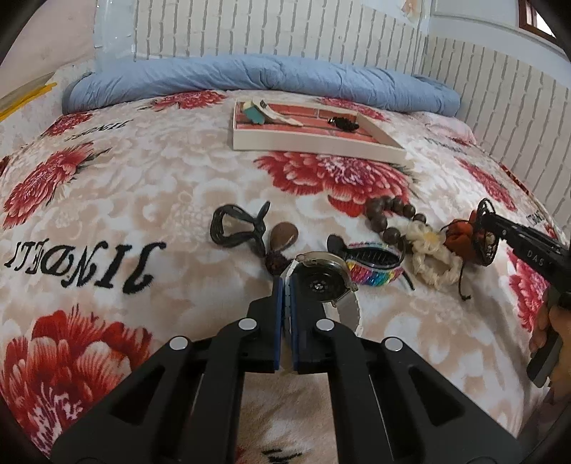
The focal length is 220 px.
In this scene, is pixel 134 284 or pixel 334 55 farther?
pixel 334 55

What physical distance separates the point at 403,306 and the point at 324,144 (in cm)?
27.1

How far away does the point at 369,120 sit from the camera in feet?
1.600

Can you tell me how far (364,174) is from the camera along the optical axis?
32.7 centimetres

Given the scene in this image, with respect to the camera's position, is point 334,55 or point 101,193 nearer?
point 101,193

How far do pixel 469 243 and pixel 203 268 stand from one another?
0.290 meters

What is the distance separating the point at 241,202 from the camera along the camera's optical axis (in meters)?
0.234

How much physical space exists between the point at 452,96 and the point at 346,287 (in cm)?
130.9

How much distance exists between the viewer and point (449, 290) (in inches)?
6.78

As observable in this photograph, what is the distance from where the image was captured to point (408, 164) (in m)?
0.402

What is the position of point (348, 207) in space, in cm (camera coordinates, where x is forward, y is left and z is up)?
(25.6, -7.5, 2.4)

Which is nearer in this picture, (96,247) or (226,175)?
(96,247)

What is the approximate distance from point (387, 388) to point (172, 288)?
0.155m

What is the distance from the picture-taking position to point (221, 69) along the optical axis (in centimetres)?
64.4

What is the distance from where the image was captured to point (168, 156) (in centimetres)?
28.9

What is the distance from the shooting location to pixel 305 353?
6.7cm

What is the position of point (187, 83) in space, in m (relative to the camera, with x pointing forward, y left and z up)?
(0.632, 0.361, 0.533)

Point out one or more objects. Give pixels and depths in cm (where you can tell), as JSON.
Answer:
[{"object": "tray", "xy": [314, 143], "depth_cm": 33.4}, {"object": "bed", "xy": [106, 186], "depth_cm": 22.2}, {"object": "silver watch", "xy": [323, 280], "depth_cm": 13.4}, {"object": "cream flower scrunchie", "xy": [434, 255], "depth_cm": 18.5}, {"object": "rainbow-striped hair clip", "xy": [371, 266], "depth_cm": 16.9}, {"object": "brown bead bracelet", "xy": [389, 214]}]
